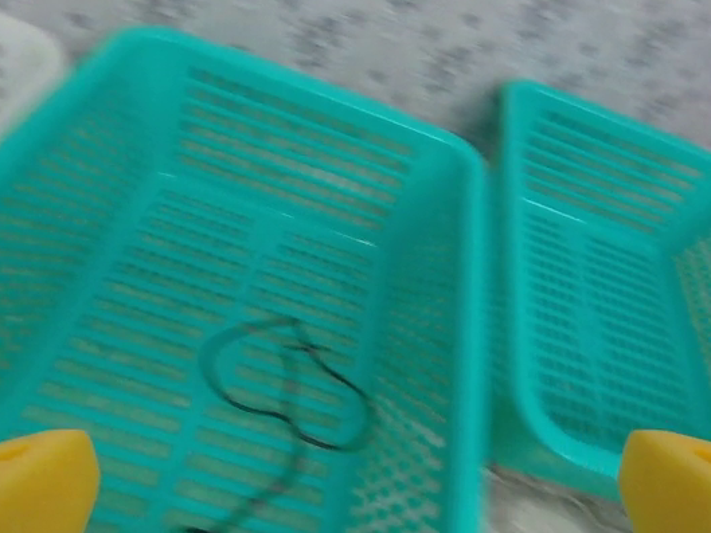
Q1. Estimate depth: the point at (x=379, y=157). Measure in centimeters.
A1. Roughly 38.6 cm.

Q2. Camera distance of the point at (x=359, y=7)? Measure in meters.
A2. It's roughly 0.398 m from the lens.

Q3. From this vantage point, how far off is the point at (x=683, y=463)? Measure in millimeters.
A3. 78 mm.

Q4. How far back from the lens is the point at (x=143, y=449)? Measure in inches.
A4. Depth: 11.2 in.

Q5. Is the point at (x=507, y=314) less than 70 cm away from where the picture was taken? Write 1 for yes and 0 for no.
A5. 1

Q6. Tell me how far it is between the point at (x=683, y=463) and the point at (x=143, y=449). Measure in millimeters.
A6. About 274 mm apart.

